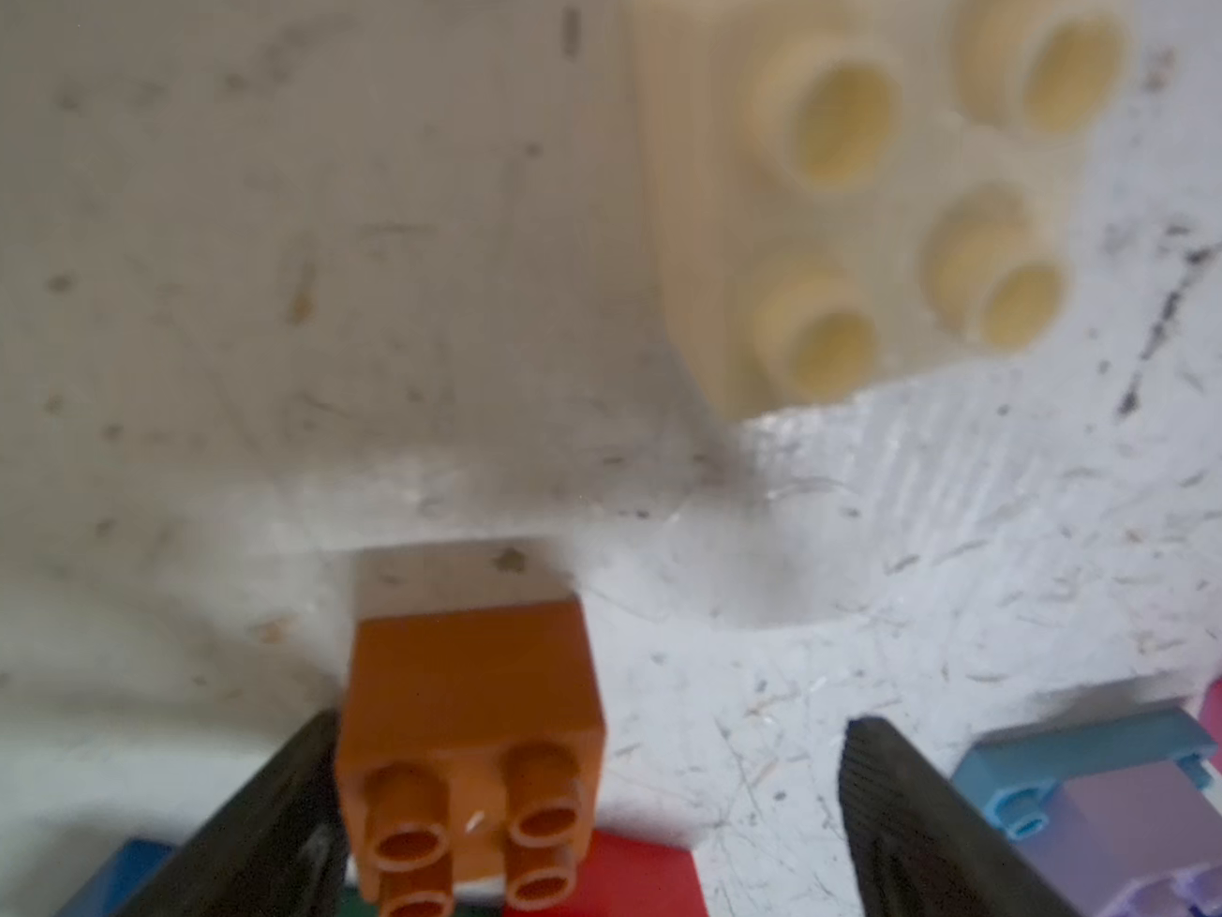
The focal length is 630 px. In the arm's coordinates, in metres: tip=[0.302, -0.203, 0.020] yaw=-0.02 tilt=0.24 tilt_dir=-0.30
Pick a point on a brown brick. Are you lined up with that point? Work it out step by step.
Brown brick: pixel (474, 759)
Where the gripper would land: (600, 750)
Error right in the picture ≈ -0.017 m
Error up in the picture ≈ 0.018 m
Picture right, in the arm's axes = (cos(yaw), sin(yaw)) = (cos(-0.02), sin(-0.02)) = (1.000, -0.020)
Picture up, in the arm's axes = (-sin(yaw), cos(yaw)) = (0.020, 1.000)
Move = error right · picture right + error up · picture up = -0.017 · (1.000, -0.020) + 0.018 · (0.020, 1.000) = (-0.017, 0.018) m
Goal = tip + move = (0.302, -0.203) + (-0.017, 0.018) = (0.285, -0.185) m
Length of the move = √((-0.017)² + 0.018²) = 0.025 m
Lined up (within 0.02 m)? 0.025 ≥ 0.02, so no
